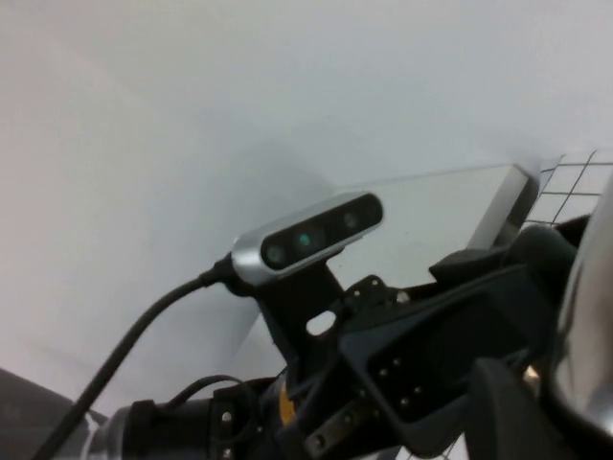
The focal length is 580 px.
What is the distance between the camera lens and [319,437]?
0.199m

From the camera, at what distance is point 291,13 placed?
2.396 feet

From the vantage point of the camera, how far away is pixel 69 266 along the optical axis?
39.88 inches

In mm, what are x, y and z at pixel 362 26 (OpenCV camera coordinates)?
(68, -250, 675)

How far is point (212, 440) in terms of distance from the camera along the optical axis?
0.312 metres

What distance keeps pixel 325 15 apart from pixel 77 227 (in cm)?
57.5

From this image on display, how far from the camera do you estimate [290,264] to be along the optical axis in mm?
263

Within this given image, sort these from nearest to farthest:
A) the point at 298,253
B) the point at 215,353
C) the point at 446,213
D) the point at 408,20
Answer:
the point at 298,253, the point at 408,20, the point at 446,213, the point at 215,353

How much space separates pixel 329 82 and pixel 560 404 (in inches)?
29.63

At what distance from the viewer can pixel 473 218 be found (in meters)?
0.763

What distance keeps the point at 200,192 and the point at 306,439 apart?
88.0 cm

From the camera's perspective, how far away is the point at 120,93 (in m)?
0.966

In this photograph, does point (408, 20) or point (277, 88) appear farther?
point (277, 88)

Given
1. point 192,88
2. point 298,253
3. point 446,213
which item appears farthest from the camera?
point 192,88

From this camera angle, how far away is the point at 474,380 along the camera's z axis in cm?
11.2

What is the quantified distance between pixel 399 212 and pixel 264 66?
310 mm

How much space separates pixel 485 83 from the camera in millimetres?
655

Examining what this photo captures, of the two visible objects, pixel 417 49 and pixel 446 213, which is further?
pixel 446 213

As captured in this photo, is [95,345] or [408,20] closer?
[408,20]

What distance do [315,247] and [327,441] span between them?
0.320 ft

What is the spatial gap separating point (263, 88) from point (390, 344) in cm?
77.8

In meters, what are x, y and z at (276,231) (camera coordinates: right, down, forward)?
(-0.013, -0.005, 0.264)

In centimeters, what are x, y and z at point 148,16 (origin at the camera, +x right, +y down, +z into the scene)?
(-23.1, -33.6, 87.3)
